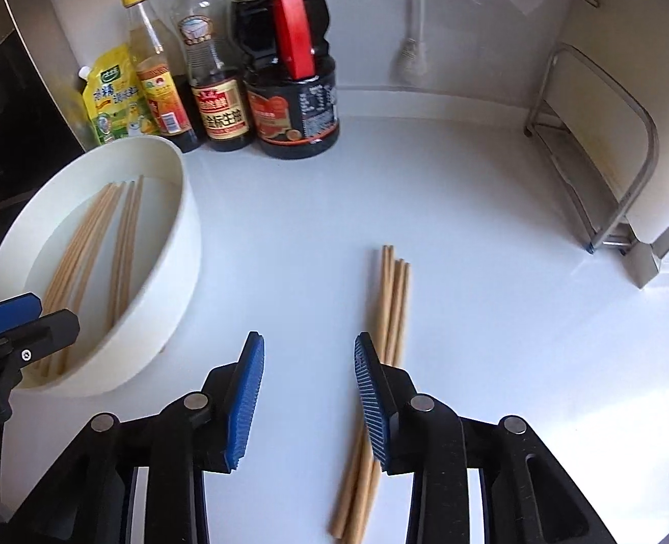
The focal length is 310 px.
the surface at 200,40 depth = 23 cm
distance from camera to the surface at 394,69 = 34 cm
measured depth of the surface at 297,83 = 26 cm
